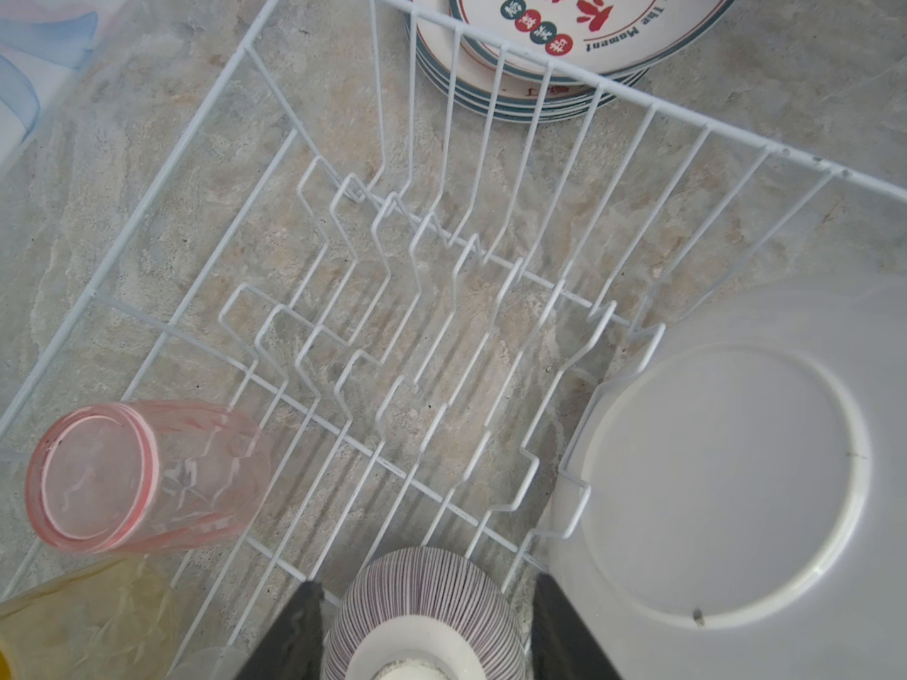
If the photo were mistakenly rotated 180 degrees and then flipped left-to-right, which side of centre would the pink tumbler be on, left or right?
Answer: left
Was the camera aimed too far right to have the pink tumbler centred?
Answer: yes
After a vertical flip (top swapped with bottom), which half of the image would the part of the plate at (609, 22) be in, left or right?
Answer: right
